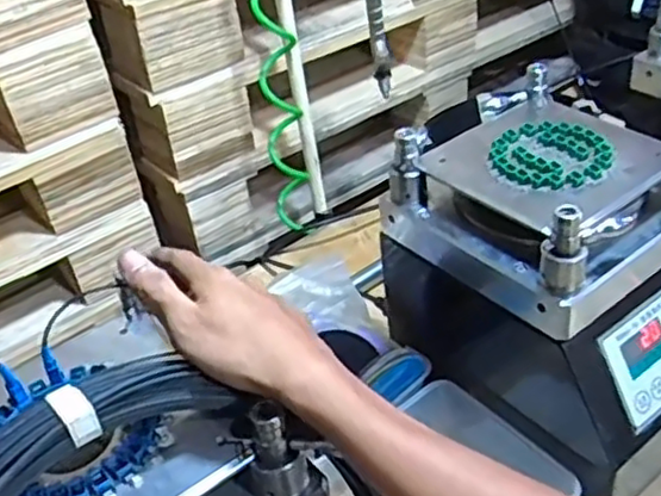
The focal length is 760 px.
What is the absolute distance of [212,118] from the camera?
1.02 meters

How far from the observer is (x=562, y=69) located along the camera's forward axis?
55.07 inches

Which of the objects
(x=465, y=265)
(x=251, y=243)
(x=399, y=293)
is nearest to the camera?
(x=465, y=265)

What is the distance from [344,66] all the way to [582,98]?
1.300 feet

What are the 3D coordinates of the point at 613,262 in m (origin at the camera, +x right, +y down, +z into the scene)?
(0.222, 0.012, 0.588)

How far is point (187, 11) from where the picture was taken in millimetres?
941

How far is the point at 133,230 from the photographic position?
3.372 ft

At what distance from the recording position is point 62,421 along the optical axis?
0.40m

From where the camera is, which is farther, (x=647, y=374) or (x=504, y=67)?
(x=504, y=67)

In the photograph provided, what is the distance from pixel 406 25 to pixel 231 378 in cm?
91.1

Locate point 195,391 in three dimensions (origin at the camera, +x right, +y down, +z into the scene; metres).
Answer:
(-0.076, 0.081, 0.436)

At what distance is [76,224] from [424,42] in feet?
1.96

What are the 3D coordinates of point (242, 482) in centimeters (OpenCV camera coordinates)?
(-5.3, 14.1, 46.5)

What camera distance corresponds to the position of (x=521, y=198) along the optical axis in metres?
0.61

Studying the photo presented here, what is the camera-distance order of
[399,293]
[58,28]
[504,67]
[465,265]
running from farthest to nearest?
1. [504,67]
2. [58,28]
3. [399,293]
4. [465,265]

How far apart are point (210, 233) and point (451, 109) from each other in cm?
49.0

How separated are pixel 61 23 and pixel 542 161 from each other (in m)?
0.56

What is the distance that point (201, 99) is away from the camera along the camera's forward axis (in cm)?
100.5

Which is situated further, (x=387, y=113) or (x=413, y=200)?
(x=387, y=113)

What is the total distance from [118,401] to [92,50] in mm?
588

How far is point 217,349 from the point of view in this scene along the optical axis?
1.398 feet

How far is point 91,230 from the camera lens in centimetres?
99.3

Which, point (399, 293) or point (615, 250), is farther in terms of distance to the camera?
point (399, 293)
